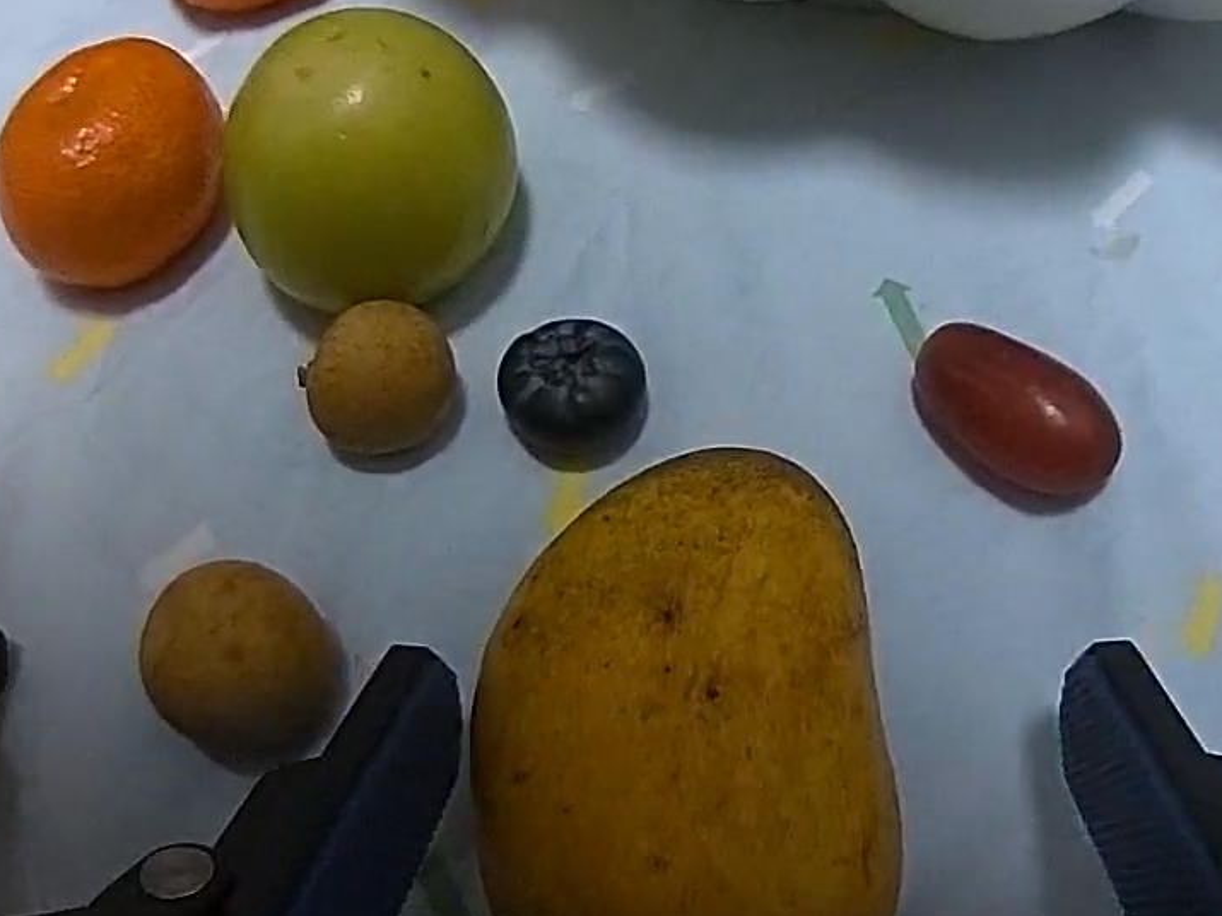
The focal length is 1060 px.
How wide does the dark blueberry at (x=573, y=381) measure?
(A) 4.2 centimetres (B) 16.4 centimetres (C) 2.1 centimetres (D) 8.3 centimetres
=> (C) 2.1 centimetres
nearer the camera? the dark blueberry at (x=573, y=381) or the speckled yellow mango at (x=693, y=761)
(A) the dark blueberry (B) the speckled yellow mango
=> (B) the speckled yellow mango
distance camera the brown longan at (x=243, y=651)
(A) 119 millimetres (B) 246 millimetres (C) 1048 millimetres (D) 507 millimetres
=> (A) 119 millimetres
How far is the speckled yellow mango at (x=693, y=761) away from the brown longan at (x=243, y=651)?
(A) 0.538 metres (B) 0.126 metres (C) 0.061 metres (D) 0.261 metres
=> (C) 0.061 metres
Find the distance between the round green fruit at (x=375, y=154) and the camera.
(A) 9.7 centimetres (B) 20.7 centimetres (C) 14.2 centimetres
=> (C) 14.2 centimetres
